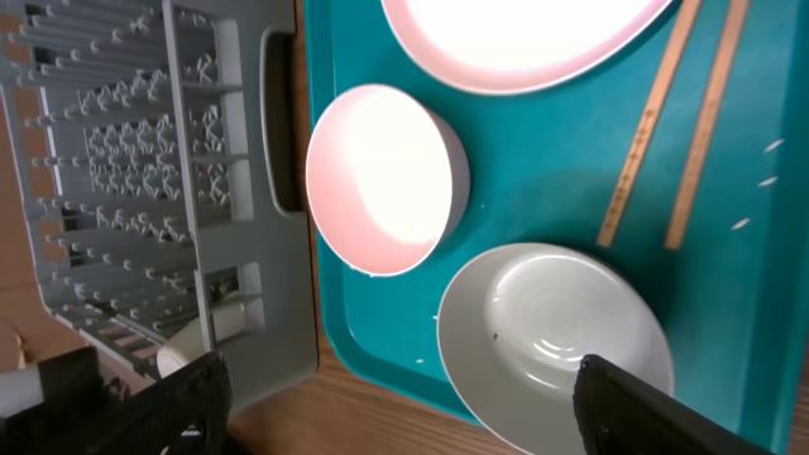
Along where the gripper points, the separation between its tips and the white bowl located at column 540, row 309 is 13.8 cm.
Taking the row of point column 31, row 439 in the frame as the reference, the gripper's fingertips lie above it.
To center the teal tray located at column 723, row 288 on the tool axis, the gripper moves 15.7 cm to the right and 3.9 cm down.
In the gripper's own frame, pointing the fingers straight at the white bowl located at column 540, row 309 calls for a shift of 8.5 cm to the right and 8.1 cm down.
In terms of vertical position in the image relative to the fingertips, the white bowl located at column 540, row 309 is further up.
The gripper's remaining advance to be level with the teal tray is 9.7 cm.
